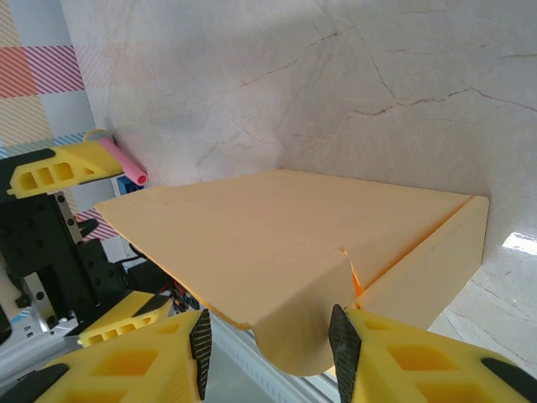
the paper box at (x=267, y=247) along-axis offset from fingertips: 2.8 cm.
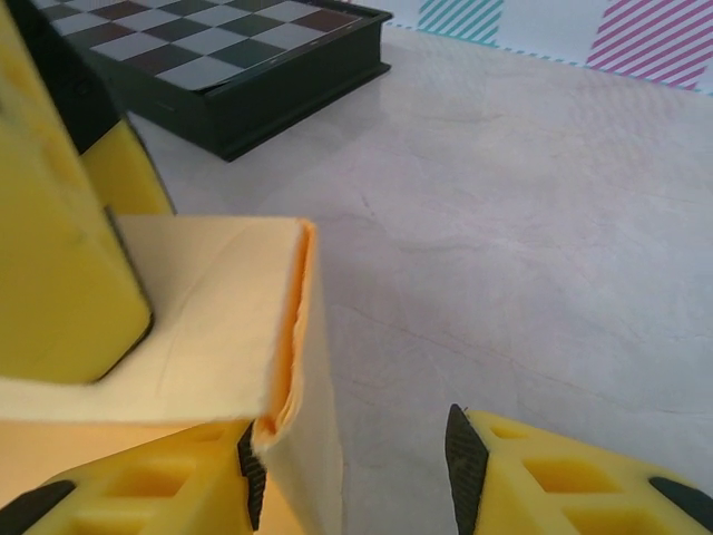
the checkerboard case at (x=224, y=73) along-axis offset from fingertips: 23.1 cm.
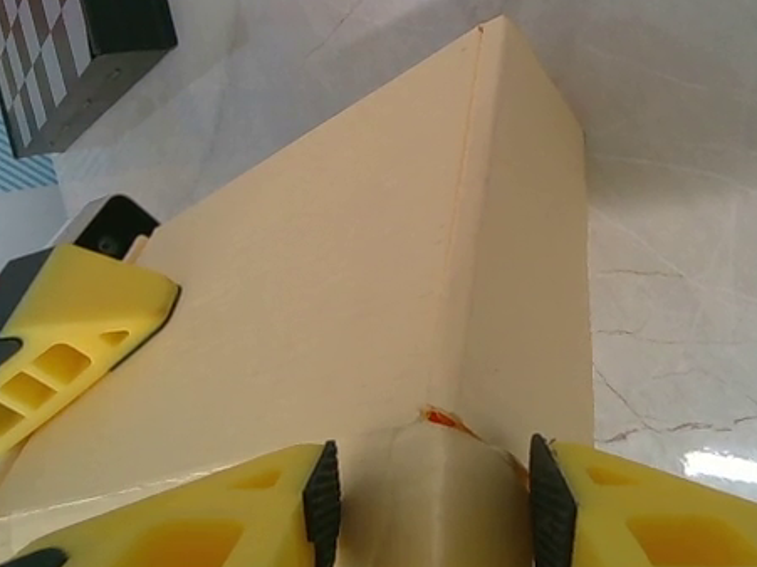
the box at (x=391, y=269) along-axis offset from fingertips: 3.1 cm.
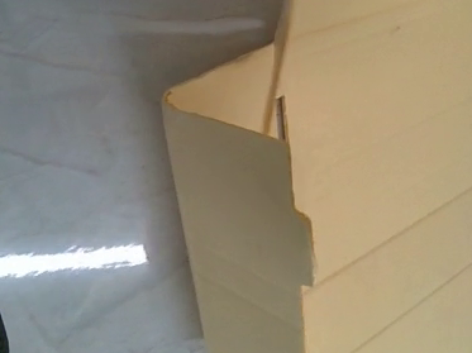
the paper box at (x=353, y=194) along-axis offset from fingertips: 9.4 cm.
